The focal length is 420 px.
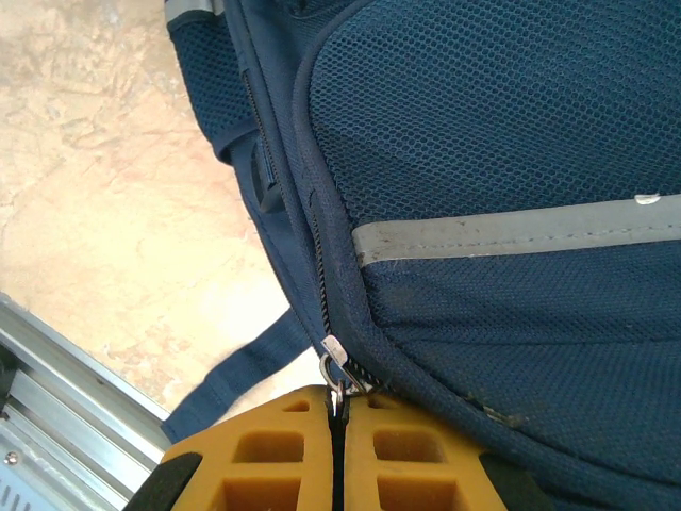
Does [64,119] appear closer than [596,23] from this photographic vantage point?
No

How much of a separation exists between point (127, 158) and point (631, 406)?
0.283 metres

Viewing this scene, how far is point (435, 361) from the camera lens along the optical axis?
84 millimetres

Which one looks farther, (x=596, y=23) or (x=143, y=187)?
(x=143, y=187)

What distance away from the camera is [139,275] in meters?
0.267

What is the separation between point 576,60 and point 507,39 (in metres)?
0.018

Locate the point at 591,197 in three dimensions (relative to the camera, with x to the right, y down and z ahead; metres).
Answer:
(0.064, -0.015, 0.106)

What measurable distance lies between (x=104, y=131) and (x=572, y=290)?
28.6 centimetres

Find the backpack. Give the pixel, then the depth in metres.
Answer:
(500,138), 0.110 metres

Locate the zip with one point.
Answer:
(324,291)

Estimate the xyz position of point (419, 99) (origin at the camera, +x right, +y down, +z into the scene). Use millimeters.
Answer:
(22, -43, 115)

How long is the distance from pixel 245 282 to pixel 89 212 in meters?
0.125

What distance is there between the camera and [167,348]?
26.3cm

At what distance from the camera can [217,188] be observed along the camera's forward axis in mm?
247

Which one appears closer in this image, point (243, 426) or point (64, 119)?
point (243, 426)

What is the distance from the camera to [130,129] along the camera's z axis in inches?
10.36

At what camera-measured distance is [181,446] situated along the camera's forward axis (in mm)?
65

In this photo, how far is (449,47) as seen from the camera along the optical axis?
11.4cm

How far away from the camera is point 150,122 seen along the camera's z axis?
0.258 metres
